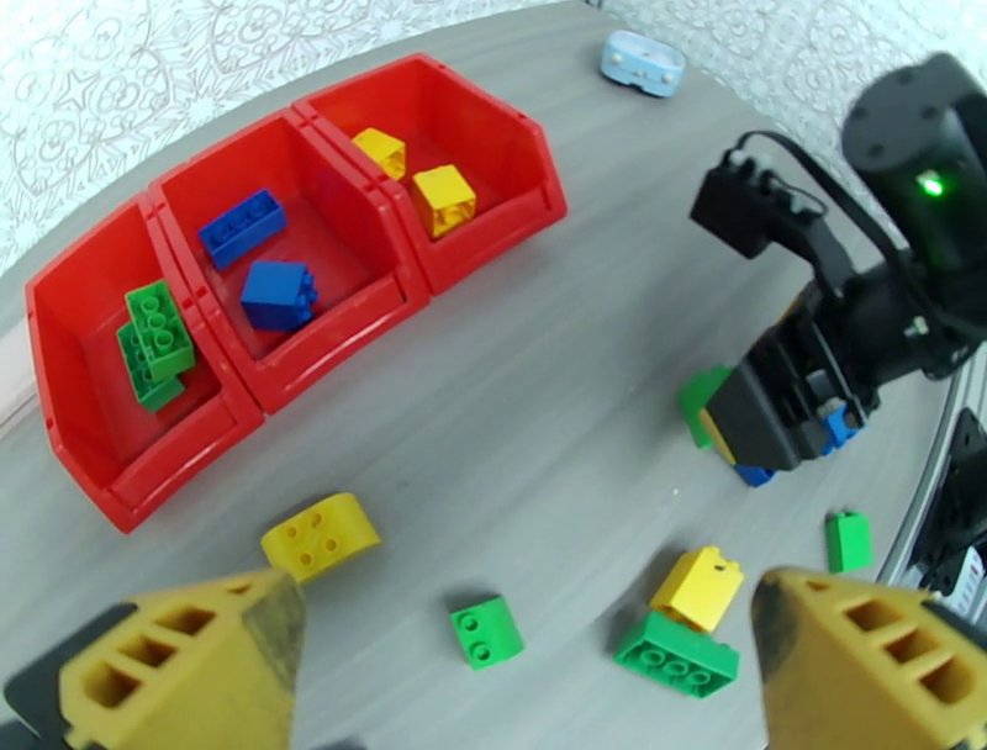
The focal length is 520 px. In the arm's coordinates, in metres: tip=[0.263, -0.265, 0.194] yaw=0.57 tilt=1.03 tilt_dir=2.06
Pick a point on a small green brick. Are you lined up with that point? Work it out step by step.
Small green brick: pixel (485, 630)
Going straight down, the gripper lands at: (475, 628)
Error right in the image ~ 0.004 m
Error up in the image ~ -0.001 m
Image right, in the arm's axes = (cos(yaw), sin(yaw)) = (cos(0.57), sin(0.57)) = (0.842, 0.540)
Image up, in the arm's axes = (-sin(yaw), cos(yaw)) = (-0.540, 0.842)
Move = error right * image right + error up * image up = 0.004 * (0.842, 0.540) + (-0.001) * (-0.540, 0.842) = (0.004, 0.001) m
New position = tip + move = (0.263, -0.265) + (0.004, 0.001) = (0.267, -0.264) m
Length of the move = sqrt(0.004**2 + 0.001**2) = 0.004 m
Lined up (within 0.02 m)? 0.004 < 0.02, so yes
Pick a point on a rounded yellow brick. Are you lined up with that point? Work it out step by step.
Rounded yellow brick: pixel (321, 533)
Going straight down, the gripper lands at: (475, 628)
Error right in the image ~ -0.081 m
Error up in the image ~ 0.044 m
Image right, in the arm's axes = (cos(yaw), sin(yaw)) = (cos(0.57), sin(0.57)) = (0.842, 0.540)
Image up, in the arm's axes = (-sin(yaw), cos(yaw)) = (-0.540, 0.842)
Move = error right * image right + error up * image up = -0.081 * (0.842, 0.540) + 0.044 * (-0.540, 0.842) = (-0.092, -0.007) m
New position = tip + move = (0.263, -0.265) + (-0.092, -0.007) = (0.171, -0.272) m
Length of the move = sqrt((-0.092)**2 + (-0.007)**2) = 0.092 m
Lined up (within 0.02 m)? 0.092 >= 0.02, so no
